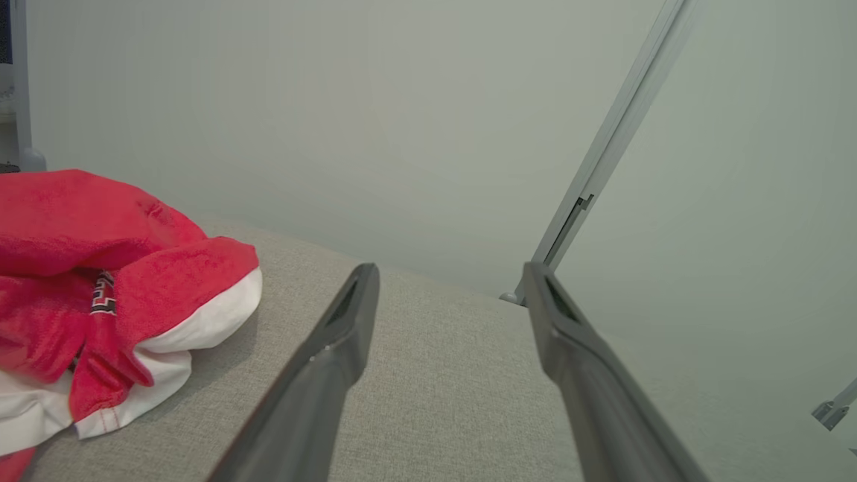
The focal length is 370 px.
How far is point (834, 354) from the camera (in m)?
0.95
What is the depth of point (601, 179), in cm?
71.8
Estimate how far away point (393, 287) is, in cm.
41.9
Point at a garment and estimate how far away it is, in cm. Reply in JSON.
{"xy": [117, 291], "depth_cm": 19.2}
